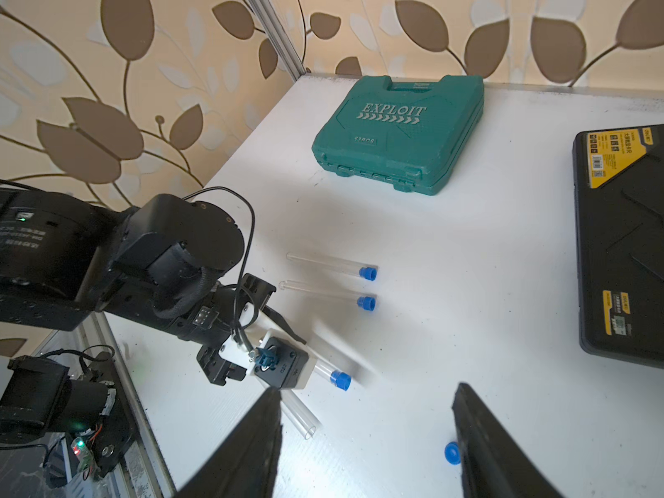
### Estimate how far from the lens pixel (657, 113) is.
Pixel (657, 113) sits about 302 mm away.

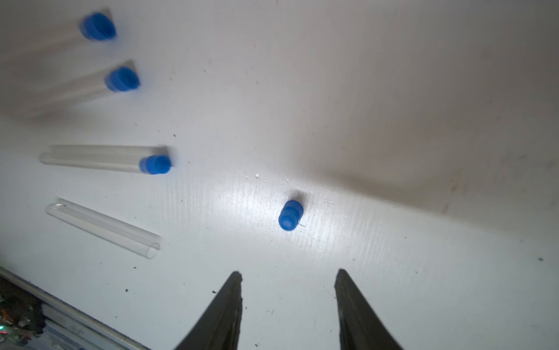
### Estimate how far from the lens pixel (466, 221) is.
Pixel (466, 221) sits about 124 mm away.

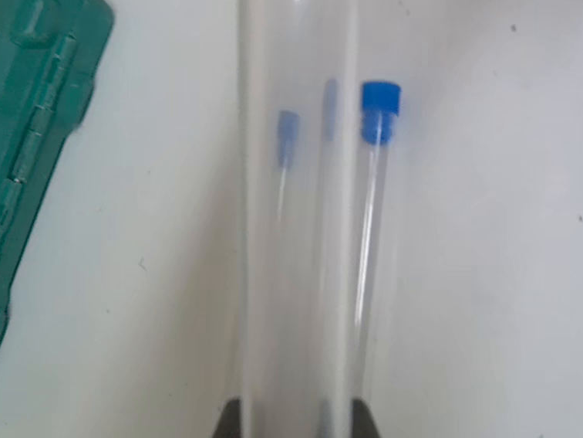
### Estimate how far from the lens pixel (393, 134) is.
Pixel (393, 134) sits about 193 mm away.

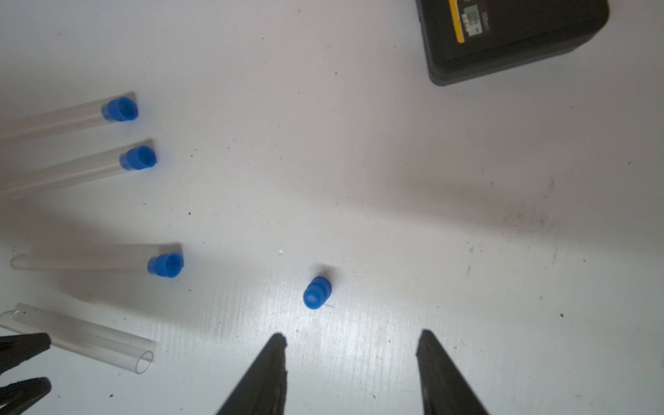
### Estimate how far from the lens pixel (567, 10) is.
Pixel (567, 10) sits about 134 mm away.

